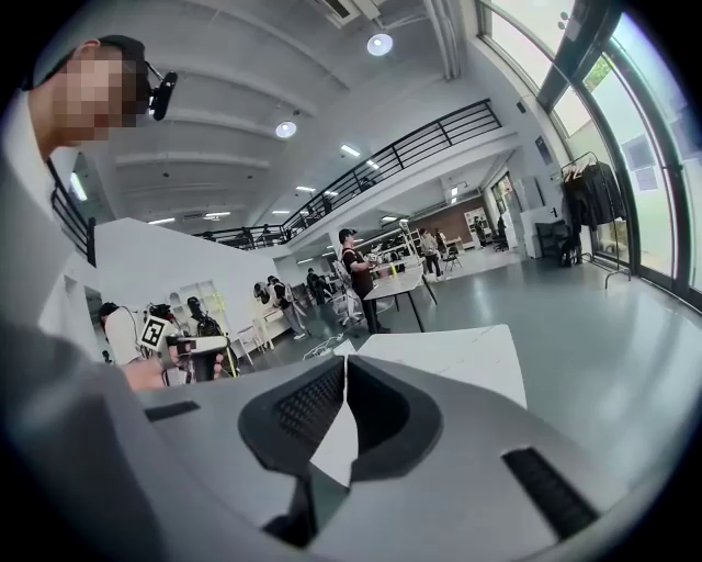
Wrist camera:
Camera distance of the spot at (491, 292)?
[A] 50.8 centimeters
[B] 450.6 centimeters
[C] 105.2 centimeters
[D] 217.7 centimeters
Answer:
[D] 217.7 centimeters
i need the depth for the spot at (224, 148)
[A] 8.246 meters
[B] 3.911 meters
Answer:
[B] 3.911 meters
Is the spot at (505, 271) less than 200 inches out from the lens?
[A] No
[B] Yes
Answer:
[B] Yes
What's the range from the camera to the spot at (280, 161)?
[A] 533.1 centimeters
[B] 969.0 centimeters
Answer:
[A] 533.1 centimeters
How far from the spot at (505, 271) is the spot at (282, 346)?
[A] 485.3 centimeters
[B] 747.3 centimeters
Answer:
[A] 485.3 centimeters
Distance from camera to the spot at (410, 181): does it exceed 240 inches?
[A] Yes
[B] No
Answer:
[B] No
